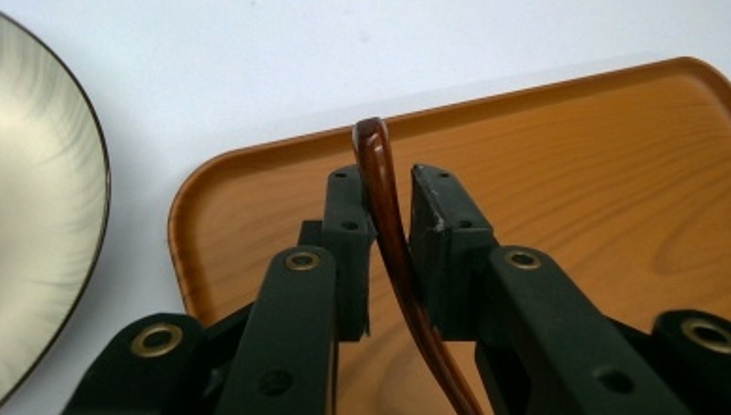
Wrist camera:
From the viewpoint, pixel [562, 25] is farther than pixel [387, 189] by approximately 19.7 centimetres.
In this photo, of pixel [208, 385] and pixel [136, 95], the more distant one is pixel [136, 95].
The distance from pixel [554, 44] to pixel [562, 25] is 2.2 centimetres.
